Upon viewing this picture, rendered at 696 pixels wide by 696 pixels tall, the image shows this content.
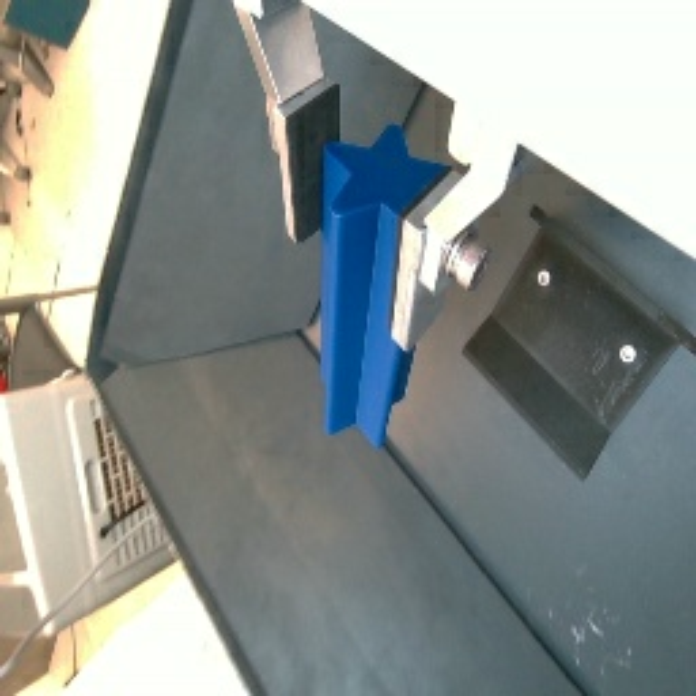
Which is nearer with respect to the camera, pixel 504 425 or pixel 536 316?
pixel 536 316

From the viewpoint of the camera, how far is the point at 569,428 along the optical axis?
0.337 metres

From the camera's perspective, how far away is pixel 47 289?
7.428ft

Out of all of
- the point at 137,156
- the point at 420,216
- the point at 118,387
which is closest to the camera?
the point at 420,216

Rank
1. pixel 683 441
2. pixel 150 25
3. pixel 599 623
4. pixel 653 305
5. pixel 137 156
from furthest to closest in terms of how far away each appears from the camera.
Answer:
pixel 150 25 > pixel 137 156 > pixel 599 623 > pixel 683 441 > pixel 653 305

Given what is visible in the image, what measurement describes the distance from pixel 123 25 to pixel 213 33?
1.787 meters

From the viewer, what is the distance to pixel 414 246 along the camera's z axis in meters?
0.113

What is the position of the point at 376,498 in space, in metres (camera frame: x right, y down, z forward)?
(0.037, 0.114, 0.427)

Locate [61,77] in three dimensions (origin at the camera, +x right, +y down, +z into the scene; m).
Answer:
(-1.358, -0.988, 2.044)

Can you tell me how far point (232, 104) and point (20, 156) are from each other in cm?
263.6

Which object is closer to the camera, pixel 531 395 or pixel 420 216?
pixel 420 216

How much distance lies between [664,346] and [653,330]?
11 mm

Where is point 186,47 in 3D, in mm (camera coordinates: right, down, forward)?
(-137, -201, 374)

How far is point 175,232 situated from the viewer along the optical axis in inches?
17.23

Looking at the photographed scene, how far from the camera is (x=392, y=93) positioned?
15.75 inches

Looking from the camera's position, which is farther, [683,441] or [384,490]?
[384,490]

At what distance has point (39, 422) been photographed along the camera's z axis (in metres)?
0.739

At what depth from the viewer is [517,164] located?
0.091 metres

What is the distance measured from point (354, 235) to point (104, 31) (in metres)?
2.231

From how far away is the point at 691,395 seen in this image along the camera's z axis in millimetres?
313

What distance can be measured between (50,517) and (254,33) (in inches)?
32.28

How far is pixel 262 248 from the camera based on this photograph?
0.451 meters

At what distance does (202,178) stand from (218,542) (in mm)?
271
